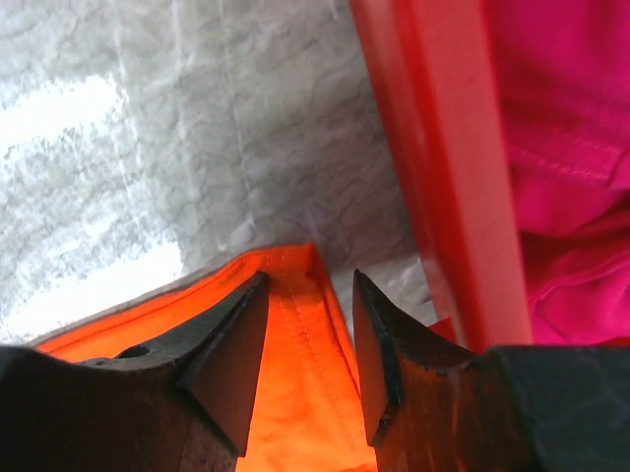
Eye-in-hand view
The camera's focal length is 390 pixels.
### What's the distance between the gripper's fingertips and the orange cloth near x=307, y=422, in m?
0.082 m

